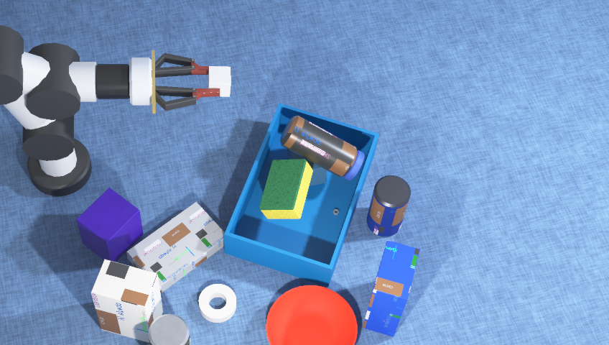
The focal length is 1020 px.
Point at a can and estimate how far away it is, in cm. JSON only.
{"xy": [388, 205], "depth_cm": 180.7}
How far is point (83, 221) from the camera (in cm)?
178.1
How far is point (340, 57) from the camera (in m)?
2.114
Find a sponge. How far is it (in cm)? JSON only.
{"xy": [286, 189], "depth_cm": 182.8}
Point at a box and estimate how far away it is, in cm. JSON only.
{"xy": [126, 300], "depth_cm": 164.1}
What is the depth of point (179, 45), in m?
2.104
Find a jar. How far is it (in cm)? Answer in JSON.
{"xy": [322, 148], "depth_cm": 184.4}
